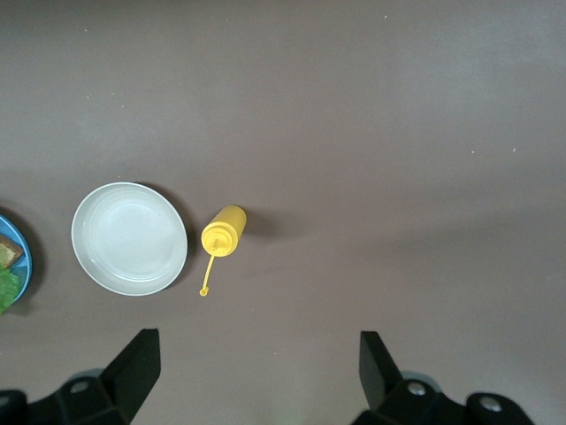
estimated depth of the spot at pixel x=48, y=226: 0.598 meters
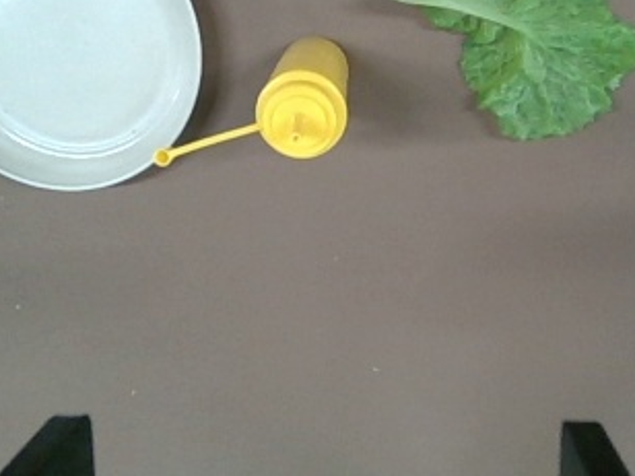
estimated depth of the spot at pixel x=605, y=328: 0.599 meters
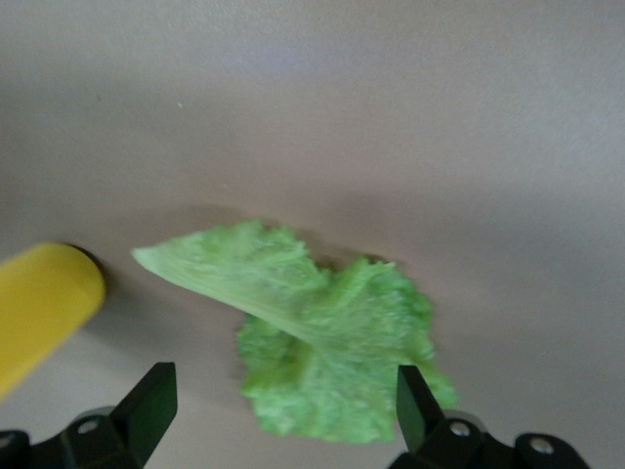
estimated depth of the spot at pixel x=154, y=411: 0.130 meters
